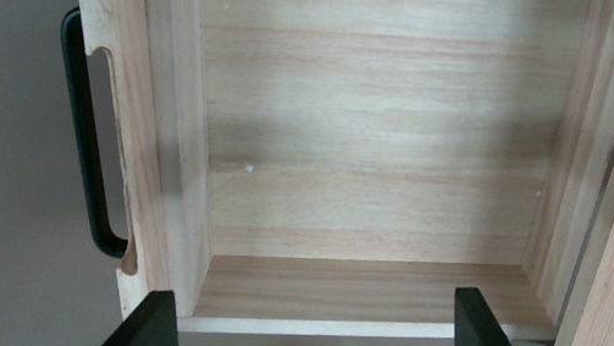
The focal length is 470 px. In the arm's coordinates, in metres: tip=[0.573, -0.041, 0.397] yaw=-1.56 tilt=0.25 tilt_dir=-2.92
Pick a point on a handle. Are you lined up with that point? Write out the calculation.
Handle: pixel (86, 150)
Where the gripper would land: (314, 91)
Offset right in the image ≈ -0.137 m
Offset up in the image ≈ -0.014 m
Image right, in the arm's axes = (cos(yaw), sin(yaw)) = (cos(-1.56), sin(-1.56)) = (0.011, -1.000)
Image up, in the arm's axes = (-sin(yaw), cos(yaw)) = (1.000, 0.011)
Move = offset right × image right + offset up × image up = -0.137 × (0.011, -1.000) + (-0.014) × (1.000, 0.011) = (-0.016, 0.137) m
Target = tip + move = (0.573, -0.041) + (-0.016, 0.137) = (0.557, 0.096) m
Distance to move = √((-0.016)² + 0.137²) = 0.138 m
Lined up (within 0.02 m)? 0.138 ≥ 0.02, so no
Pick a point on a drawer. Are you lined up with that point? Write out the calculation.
Drawer: pixel (368, 103)
Where the gripper would land: (314, 91)
Offset right in the image ≈ 0.038 m
Offset up in the image ≈ -0.009 m
Image right, in the arm's axes = (cos(yaw), sin(yaw)) = (cos(-1.56), sin(-1.56)) = (0.011, -1.000)
Image up, in the arm's axes = (-sin(yaw), cos(yaw)) = (1.000, 0.011)
Move = offset right × image right + offset up × image up = 0.038 × (0.011, -1.000) + (-0.009) × (1.000, 0.011) = (-0.009, -0.038) m
Target = tip + move = (0.573, -0.041) + (-0.009, -0.038) = (0.564, -0.079) m
Distance to move = √((-0.009)² + (-0.038)²) = 0.039 m
Lined up (within 0.02 m)? 0.039 ≥ 0.02, so no
